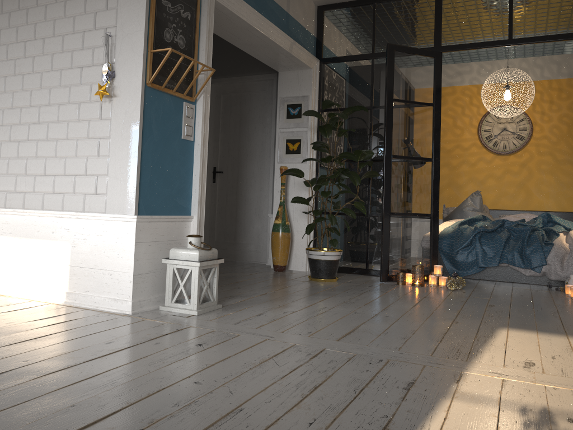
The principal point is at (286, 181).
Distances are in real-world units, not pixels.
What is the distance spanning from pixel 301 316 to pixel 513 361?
1.26m

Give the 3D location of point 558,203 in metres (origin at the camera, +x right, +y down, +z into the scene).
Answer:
(3.76, 0.31, 6.85)

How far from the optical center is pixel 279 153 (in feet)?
18.3

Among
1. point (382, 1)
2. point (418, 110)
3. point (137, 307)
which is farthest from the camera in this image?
point (382, 1)

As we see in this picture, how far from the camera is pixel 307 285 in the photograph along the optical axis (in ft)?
14.3

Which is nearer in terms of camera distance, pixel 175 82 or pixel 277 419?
pixel 277 419

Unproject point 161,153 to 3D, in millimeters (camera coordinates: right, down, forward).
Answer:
(-815, -183, 3240)

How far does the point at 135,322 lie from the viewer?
110 inches

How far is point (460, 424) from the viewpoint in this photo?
1.59m

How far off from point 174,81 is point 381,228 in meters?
2.45

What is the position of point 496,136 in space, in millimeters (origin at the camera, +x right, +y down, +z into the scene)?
(3054, -651, 7196)

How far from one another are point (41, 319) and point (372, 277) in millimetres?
3241

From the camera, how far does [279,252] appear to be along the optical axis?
518 centimetres

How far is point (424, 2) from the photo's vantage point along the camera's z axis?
5158mm

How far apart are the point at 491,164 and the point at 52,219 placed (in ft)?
19.8

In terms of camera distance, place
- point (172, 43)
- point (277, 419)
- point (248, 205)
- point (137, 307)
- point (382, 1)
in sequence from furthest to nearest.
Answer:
1. point (248, 205)
2. point (382, 1)
3. point (172, 43)
4. point (137, 307)
5. point (277, 419)

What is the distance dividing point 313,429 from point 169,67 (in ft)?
8.16

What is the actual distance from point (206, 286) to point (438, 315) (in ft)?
5.04

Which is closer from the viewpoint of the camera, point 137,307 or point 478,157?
point 137,307

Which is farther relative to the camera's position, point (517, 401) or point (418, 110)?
point (418, 110)

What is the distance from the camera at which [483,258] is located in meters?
5.07

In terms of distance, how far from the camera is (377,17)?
17.6 feet

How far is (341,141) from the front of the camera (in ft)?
17.9
